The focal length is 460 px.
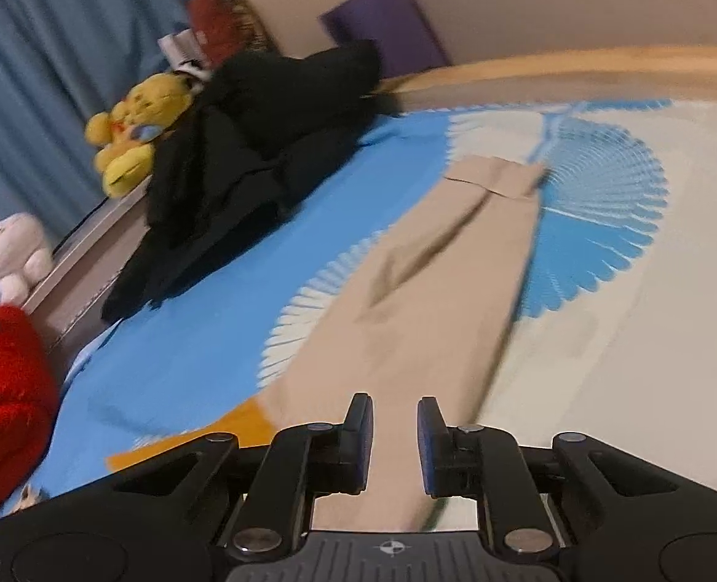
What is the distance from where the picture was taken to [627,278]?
27.4 cm

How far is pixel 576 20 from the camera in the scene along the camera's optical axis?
758mm

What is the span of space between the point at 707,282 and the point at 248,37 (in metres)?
1.220

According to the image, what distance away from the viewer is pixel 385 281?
0.398 metres

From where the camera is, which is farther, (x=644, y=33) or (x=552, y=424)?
(x=644, y=33)

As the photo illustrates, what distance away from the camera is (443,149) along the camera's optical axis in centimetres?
55.3

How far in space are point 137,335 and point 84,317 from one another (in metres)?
0.465

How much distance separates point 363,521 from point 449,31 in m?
1.136

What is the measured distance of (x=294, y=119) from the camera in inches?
27.57

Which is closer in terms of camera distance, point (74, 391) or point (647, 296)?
point (647, 296)

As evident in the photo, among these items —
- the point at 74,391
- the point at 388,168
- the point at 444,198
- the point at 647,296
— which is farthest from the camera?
the point at 74,391

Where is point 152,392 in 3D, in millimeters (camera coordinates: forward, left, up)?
(540, 268, -128)

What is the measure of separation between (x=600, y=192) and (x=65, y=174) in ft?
6.048

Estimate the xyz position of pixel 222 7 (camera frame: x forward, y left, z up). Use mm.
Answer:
(1021, 378, 756)

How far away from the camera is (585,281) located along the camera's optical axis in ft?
0.963

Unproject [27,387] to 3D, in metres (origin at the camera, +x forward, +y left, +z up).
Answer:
(0.638, 0.585, -0.163)

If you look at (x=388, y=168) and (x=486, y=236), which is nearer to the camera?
(x=486, y=236)

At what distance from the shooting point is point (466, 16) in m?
0.946

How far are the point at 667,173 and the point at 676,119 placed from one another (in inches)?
3.65

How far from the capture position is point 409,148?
0.611 metres

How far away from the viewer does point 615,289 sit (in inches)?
10.76

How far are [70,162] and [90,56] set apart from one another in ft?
1.450

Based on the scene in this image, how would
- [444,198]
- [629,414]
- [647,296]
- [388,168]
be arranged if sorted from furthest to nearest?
[388,168], [444,198], [647,296], [629,414]
